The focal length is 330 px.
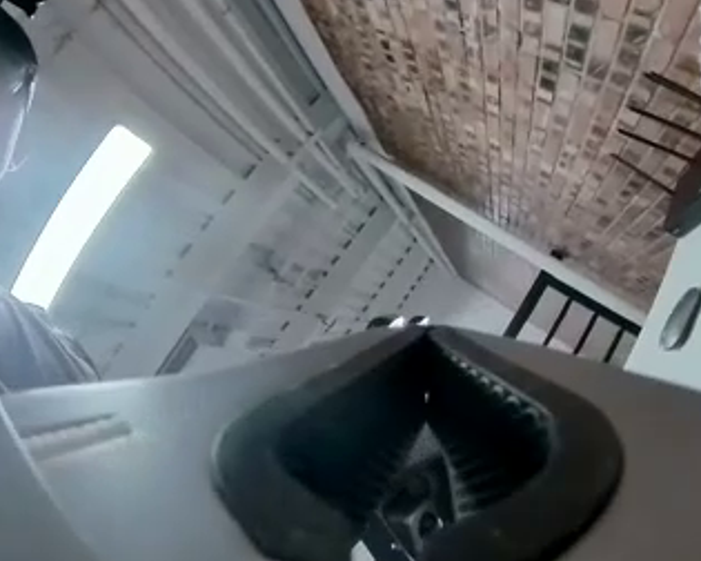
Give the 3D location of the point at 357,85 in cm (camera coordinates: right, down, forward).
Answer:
(0.0, -104.9, 164.8)

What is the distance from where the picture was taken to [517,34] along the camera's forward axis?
61.2 centimetres

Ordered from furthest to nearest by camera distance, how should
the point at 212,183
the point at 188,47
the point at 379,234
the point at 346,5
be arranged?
the point at 379,234 > the point at 212,183 > the point at 188,47 > the point at 346,5

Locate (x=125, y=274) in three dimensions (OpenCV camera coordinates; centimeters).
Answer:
(-157.4, 4.8, 233.1)

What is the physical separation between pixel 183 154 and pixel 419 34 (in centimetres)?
173.6

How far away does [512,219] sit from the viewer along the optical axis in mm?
1885

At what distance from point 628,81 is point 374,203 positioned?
3.544 metres

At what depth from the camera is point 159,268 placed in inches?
98.34

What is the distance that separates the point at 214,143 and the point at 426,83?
1573 millimetres

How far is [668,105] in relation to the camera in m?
0.469

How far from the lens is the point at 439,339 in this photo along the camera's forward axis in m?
0.105

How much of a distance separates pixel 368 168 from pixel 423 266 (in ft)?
7.782

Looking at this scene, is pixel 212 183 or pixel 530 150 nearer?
pixel 530 150

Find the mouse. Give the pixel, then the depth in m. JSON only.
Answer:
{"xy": [684, 319], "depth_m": 0.368}

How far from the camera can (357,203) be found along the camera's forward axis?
3350 mm

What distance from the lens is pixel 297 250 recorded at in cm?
346.3

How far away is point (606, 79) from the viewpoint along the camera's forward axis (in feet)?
1.767

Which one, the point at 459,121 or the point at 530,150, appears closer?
the point at 530,150
